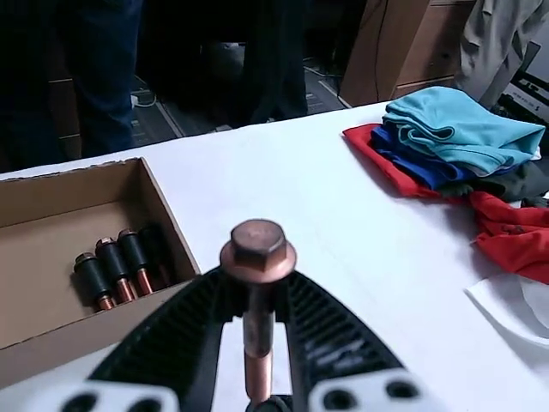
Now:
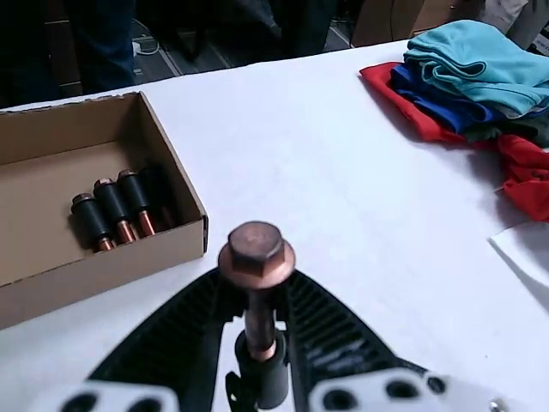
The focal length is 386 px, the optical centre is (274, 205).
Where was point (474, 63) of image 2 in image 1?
[444, 128]
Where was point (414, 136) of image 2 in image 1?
[394, 192]
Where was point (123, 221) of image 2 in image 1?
[122, 279]
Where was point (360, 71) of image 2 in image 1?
[343, 132]
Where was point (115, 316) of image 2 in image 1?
hidden
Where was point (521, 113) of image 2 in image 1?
[489, 172]
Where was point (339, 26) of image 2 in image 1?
[327, 79]
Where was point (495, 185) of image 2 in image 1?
[470, 238]
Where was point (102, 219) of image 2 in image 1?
[103, 277]
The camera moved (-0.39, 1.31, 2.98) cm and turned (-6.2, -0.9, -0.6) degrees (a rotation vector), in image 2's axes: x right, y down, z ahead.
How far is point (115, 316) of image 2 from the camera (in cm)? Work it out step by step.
Same point in image 1: hidden, so can't triangulate
Depth by eye ≈ 28.3 cm
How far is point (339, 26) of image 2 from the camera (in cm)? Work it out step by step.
Same point in image 1: (327, 79)
Lens distortion: small
Without the rotation = (327, 79) rotated by (6.2, 0.9, 0.6) degrees = (337, 31)
Parallax in y = 31 - 26 = 5 px, too small to triangulate
Depth by eye ≈ 220.4 cm
